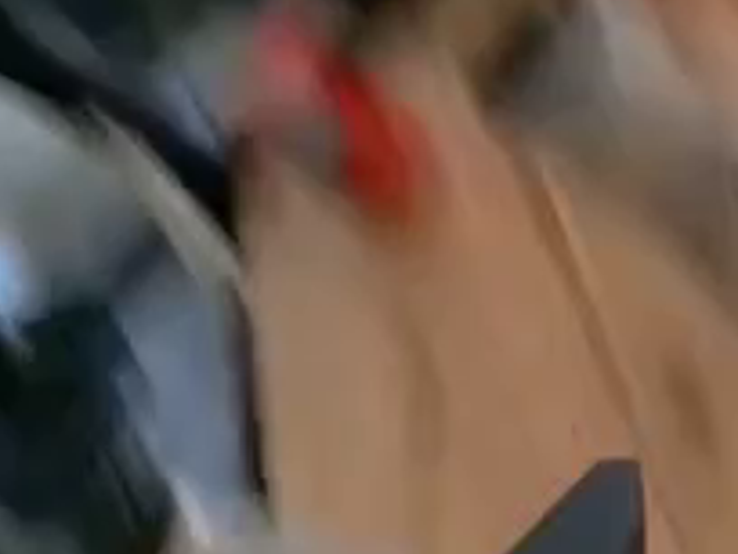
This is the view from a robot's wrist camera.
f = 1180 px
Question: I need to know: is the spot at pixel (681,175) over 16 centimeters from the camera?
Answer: Yes.

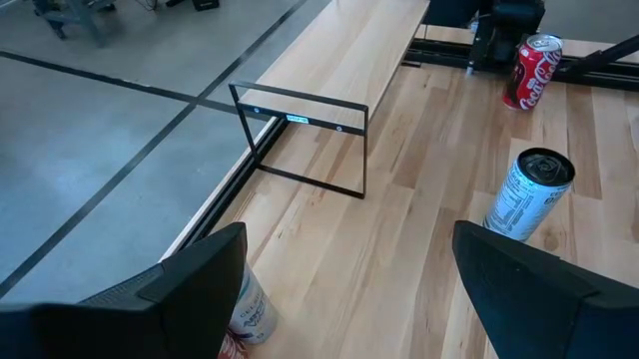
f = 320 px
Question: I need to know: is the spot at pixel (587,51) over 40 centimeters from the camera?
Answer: Yes.

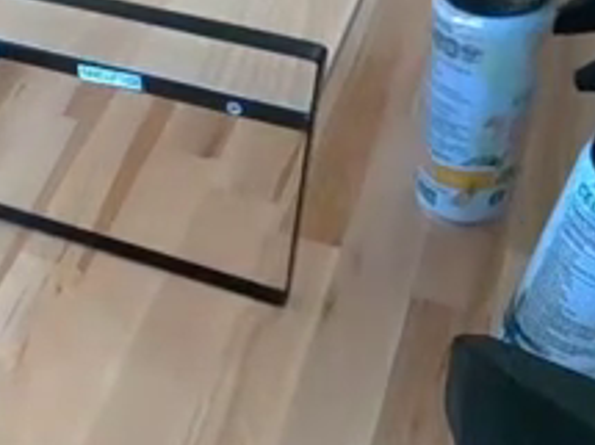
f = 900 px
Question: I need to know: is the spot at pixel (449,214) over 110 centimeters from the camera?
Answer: No.

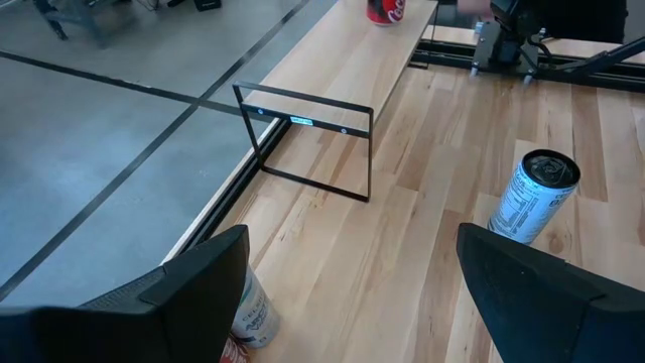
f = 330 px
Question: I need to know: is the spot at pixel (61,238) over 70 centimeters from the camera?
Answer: Yes.

